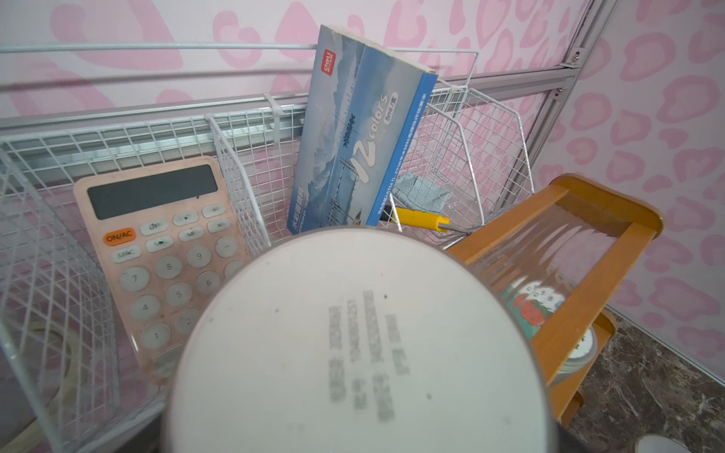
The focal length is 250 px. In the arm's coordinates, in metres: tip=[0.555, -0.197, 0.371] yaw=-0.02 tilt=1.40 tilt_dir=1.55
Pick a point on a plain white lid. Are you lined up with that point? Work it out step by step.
Plain white lid: at (250, 390)
Where the gripper would land if lowered vertically: (352, 428)
Error right in the picture ~ -0.022 m
Error up in the picture ~ -0.023 m (measured in the arm's xy plane; from this camera angle, the point appears above the landing spot)
Picture right, in the arm's axes = (cos(yaw), sin(yaw)) = (cos(-0.02), sin(-0.02)) = (1.000, -0.020)
Picture up, in the arm's axes = (-sin(yaw), cos(yaw)) = (0.020, 1.000)
Move = error right * picture right + error up * picture up = -0.022 * (1.000, -0.020) + (-0.023) * (0.020, 1.000) = (-0.022, -0.023) m
Target = tip + move = (0.555, -0.197) + (-0.022, -0.023) = (0.533, -0.220) m
Distance to move = sqrt((-0.022)**2 + (-0.023)**2) = 0.032 m
Lined up (within 0.02 m)? 0.032 >= 0.02, so no
